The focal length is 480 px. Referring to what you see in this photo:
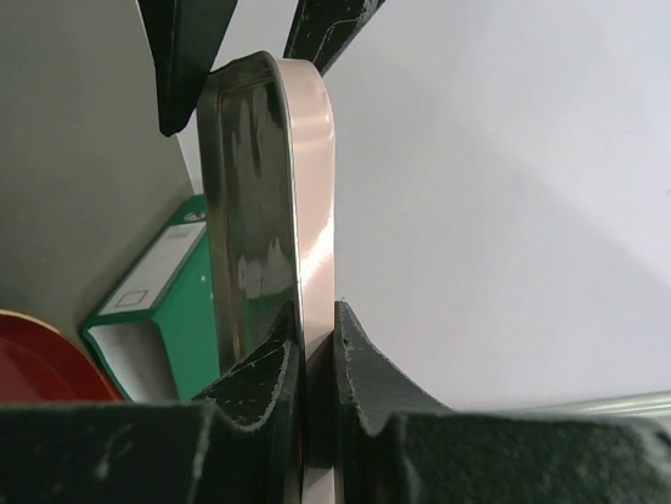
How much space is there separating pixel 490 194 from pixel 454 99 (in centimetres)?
14.8

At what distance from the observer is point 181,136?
692 millimetres

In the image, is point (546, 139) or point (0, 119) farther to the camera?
point (546, 139)

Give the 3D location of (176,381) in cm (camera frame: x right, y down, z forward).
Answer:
(-14.2, 11.6, 42.6)

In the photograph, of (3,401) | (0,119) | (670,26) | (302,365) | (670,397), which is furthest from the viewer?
(670,397)

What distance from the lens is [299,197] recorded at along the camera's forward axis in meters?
0.111

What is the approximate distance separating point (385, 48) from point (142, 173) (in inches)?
13.94

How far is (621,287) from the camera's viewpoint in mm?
741

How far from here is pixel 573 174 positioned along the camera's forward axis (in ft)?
2.228

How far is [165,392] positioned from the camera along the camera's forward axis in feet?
1.482

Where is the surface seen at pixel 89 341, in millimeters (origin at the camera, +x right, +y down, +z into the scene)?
(-215, 78, 412)

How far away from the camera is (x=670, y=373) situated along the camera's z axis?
31.35 inches

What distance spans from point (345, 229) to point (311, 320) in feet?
2.027

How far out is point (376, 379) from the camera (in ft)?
0.284

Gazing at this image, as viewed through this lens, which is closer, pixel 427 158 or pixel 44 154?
pixel 44 154

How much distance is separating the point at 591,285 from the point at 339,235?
40.1 cm

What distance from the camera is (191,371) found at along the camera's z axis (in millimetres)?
454

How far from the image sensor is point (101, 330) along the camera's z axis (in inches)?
16.73

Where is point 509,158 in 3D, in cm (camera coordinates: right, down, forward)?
(24.8, -13.3, 67.7)

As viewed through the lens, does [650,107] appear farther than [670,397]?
No

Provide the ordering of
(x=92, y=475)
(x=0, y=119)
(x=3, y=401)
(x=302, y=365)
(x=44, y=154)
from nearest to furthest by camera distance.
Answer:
(x=92, y=475) < (x=302, y=365) < (x=3, y=401) < (x=0, y=119) < (x=44, y=154)

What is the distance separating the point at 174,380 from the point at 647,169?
67.6 cm

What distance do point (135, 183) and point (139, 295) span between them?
0.169 m
